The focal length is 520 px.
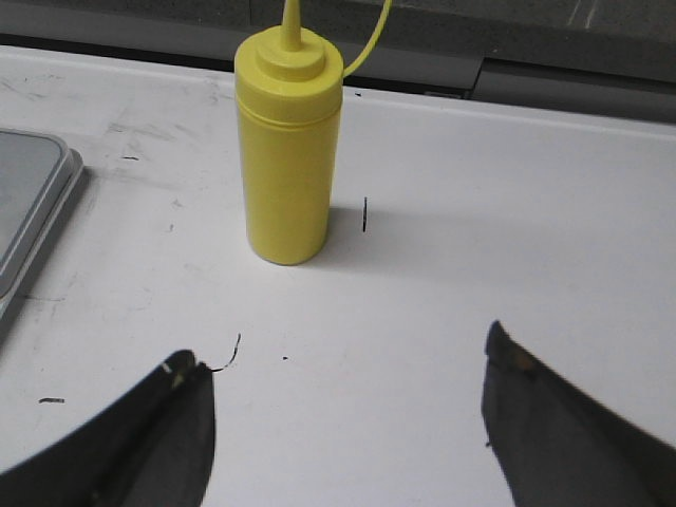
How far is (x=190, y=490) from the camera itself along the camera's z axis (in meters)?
0.101

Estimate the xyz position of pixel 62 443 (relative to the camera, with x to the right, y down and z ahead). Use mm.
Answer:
(-40, 30, 77)

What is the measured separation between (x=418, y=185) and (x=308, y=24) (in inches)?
7.00

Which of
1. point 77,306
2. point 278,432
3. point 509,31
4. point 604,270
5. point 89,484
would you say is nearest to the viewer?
point 89,484

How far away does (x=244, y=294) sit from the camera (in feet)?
1.260

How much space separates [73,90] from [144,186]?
142 mm

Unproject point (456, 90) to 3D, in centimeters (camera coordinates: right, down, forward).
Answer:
(12.6, -15.6, 54.0)

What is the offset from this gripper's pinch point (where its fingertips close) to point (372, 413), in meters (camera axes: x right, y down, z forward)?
(0.021, 0.080, 0.223)

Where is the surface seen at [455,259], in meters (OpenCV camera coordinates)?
(0.097, 0.015, 0.418)

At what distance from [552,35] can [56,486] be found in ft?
1.645

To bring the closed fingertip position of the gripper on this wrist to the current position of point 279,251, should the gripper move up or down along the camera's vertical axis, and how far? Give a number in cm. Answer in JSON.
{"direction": "up", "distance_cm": 2.4}

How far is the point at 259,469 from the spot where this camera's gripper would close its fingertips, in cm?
23.0

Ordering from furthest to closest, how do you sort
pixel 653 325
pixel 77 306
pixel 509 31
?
pixel 509 31
pixel 653 325
pixel 77 306

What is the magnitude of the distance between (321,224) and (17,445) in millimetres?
235

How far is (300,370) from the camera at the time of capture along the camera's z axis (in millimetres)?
353

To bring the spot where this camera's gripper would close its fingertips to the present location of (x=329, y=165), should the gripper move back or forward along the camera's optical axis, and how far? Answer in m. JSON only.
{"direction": "forward", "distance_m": 0.212}

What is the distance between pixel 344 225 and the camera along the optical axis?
0.429m

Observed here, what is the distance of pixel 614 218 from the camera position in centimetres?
45.8

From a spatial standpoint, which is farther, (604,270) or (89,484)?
(604,270)

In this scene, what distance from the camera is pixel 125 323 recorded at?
362 millimetres

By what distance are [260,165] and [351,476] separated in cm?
19.6

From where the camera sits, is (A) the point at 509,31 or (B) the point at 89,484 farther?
(A) the point at 509,31

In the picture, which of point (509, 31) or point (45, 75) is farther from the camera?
point (45, 75)

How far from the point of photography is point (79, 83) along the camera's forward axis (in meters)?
0.499

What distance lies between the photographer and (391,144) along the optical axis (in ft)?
1.608

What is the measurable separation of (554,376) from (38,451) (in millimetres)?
321

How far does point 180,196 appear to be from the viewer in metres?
0.432
